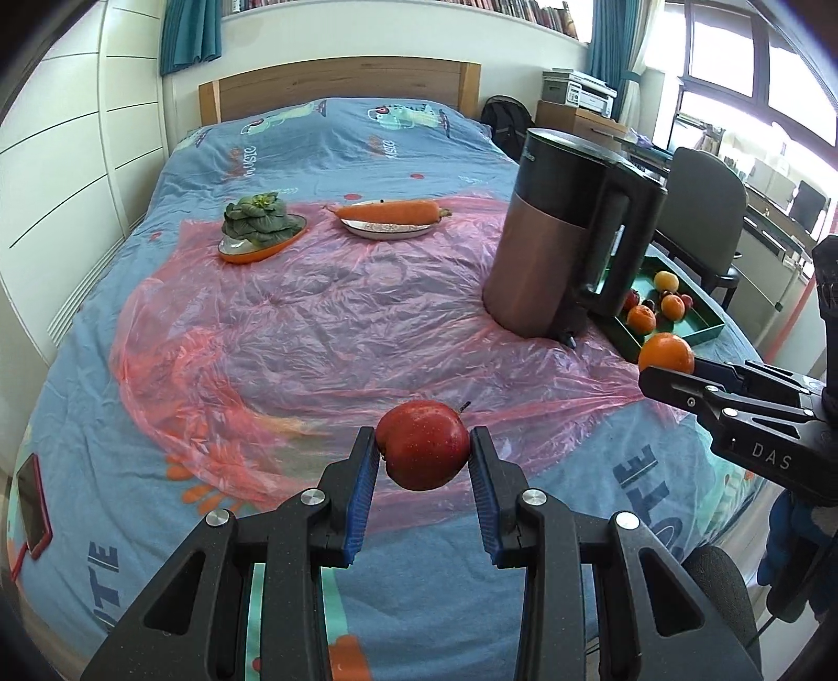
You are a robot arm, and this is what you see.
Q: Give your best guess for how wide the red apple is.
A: 3.1 cm
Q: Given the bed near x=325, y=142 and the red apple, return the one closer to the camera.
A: the red apple
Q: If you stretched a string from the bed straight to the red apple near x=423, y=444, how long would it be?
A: 120.8 cm
